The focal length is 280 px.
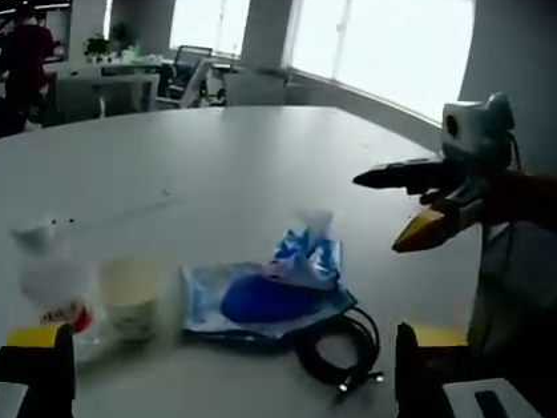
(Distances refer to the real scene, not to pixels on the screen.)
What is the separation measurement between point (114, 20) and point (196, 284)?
6.41 metres

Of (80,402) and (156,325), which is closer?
(80,402)

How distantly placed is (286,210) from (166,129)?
0.47 metres

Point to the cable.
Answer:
[342, 350]

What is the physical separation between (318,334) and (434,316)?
0.633 ft

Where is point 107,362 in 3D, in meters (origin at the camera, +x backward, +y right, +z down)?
(-0.230, -0.179, 0.171)

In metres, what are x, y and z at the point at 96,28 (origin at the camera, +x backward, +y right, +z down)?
(-3.467, -3.197, -3.194)

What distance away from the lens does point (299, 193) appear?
0.58 metres

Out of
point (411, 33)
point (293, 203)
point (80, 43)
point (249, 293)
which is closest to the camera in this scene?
point (249, 293)

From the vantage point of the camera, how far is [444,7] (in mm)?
1514

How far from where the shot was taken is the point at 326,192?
60.5 cm

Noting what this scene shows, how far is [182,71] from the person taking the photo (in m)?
2.84

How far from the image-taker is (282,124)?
930mm

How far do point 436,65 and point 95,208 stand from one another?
240.1 cm

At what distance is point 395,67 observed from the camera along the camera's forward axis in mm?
2061

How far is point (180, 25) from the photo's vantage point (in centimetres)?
365.9

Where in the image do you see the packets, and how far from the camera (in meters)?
(306, 257), 0.365 meters

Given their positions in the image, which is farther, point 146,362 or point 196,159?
point 196,159

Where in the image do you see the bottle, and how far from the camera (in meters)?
(53,276), 0.292 meters

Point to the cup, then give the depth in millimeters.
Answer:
[132, 297], 229 millimeters

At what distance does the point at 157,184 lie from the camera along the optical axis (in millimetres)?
521
